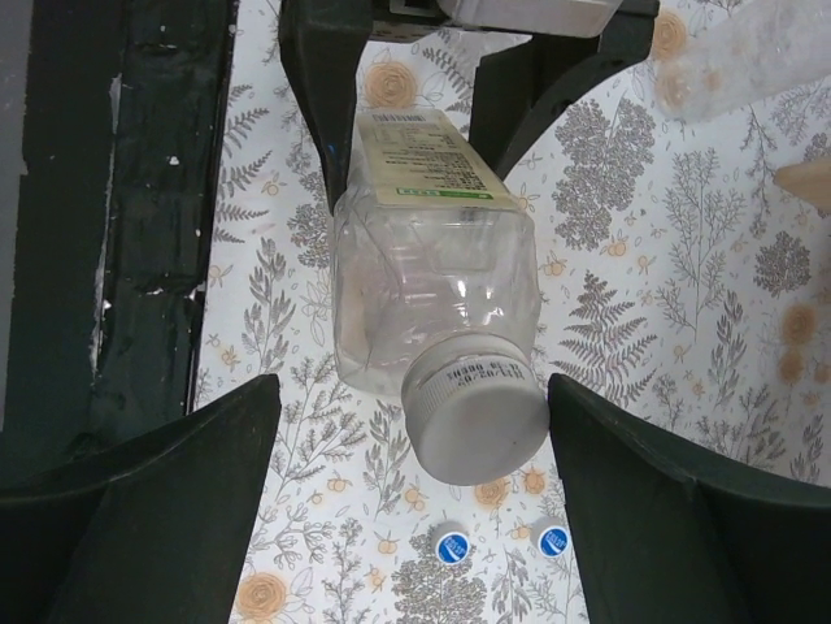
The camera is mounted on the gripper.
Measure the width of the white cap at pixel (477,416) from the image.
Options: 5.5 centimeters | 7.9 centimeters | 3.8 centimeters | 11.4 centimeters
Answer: 3.8 centimeters
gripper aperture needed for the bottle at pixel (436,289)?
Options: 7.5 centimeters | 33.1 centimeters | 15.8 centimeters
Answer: 7.5 centimeters
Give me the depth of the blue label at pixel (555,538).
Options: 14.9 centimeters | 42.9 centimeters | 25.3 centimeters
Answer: 42.9 centimeters
